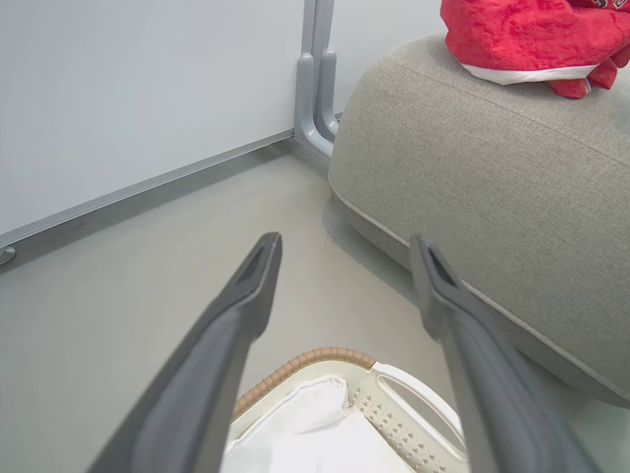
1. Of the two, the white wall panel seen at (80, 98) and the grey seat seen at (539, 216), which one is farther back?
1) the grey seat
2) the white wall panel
2
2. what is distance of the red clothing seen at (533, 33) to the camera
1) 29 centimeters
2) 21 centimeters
1
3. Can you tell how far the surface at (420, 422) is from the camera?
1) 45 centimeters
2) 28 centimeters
2
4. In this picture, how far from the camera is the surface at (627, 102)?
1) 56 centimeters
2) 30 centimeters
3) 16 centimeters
2
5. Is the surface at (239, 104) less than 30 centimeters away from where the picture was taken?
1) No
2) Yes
1
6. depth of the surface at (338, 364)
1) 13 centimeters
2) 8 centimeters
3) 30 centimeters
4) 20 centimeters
3
